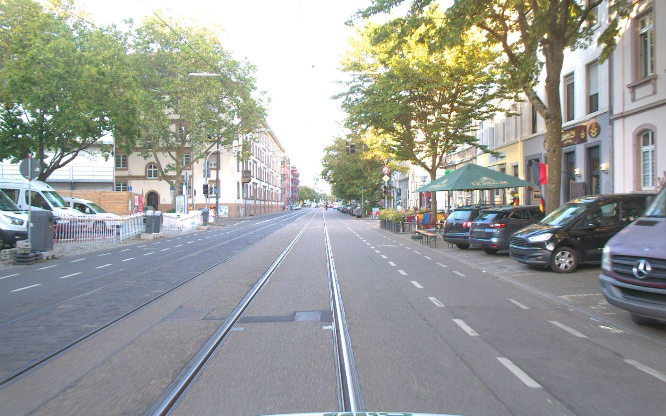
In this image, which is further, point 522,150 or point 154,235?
point 522,150

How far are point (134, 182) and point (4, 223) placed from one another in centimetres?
4814

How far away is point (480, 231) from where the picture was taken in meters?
16.8

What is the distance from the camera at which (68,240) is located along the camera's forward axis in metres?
19.1

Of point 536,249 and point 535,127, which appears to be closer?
point 536,249

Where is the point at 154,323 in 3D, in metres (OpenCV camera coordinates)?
(-2.45, 1.51, 7.48)

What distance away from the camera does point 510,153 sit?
32205 millimetres

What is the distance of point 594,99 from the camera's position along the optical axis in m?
22.9

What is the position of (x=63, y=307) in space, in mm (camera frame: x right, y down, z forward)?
(-4326, 1539, 8803)

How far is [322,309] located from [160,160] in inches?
2418

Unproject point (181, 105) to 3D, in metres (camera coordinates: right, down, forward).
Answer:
(-14.88, -9.01, 53.17)

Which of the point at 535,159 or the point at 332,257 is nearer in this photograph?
the point at 332,257

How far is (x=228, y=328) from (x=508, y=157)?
91.5 ft

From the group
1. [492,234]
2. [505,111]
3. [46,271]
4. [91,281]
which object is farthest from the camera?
[505,111]

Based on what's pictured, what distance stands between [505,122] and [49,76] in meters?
24.0

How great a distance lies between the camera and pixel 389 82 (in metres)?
29.4

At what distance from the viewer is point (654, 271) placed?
6517 millimetres

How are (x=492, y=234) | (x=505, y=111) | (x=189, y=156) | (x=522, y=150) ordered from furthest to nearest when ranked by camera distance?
(x=189, y=156) → (x=522, y=150) → (x=505, y=111) → (x=492, y=234)

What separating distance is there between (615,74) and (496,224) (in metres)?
8.59

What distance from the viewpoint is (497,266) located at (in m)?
14.6

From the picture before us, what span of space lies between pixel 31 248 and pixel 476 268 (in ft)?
40.8

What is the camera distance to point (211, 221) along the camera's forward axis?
4785 cm

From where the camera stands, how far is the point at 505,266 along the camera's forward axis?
47.4ft
